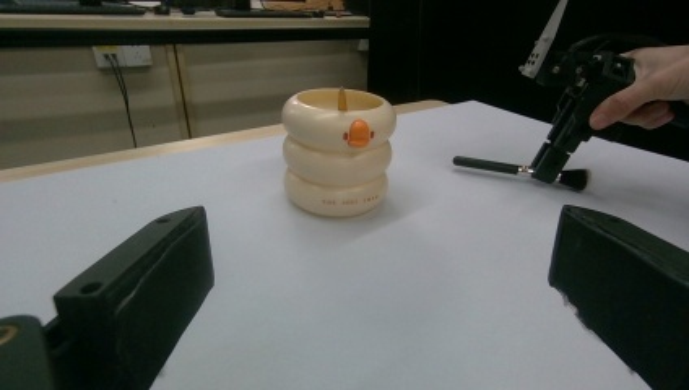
Question: I need to know which is nearer the camera, the spot at pixel column 231, row 199 or the black-handled makeup brush @ column 498, row 166.
Answer: The closer one is the spot at pixel column 231, row 199.

Question: When you look at this photo, can you tell me which of the two, the spot at pixel column 5, row 156 or the spot at pixel column 221, row 187, is positioned farther away from the camera that took it?
Answer: It's the spot at pixel column 5, row 156.

Question: Can you estimate how far the spot at pixel column 62, row 44 is from the black-handled makeup brush @ column 498, row 166? (in m) No need to be exact.
Answer: 1.03 m or so.

Question: Estimate the distance between the camera and the spot at pixel column 210, row 182. (in m) No need to be exact.
Answer: It's about 0.37 m away.

Question: Can you measure the spot at pixel column 5, row 156 to the spot at pixel column 210, row 182? (in m) No need to be exact.
Answer: Roughly 1.23 m in a straight line.

